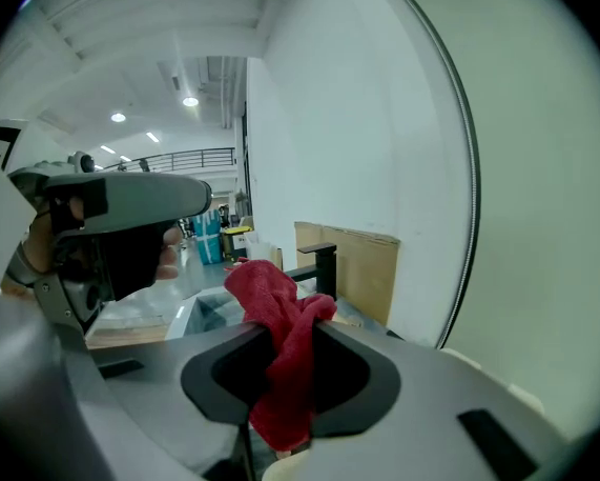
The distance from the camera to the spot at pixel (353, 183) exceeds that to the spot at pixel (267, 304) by 34cm.
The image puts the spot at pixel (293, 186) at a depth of 86cm.
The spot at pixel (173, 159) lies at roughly 463cm from the camera.
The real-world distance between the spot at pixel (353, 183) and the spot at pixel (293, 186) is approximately 48cm.
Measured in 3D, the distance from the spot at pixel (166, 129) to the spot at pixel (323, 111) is 720cm.
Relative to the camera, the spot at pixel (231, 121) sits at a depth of 492cm.
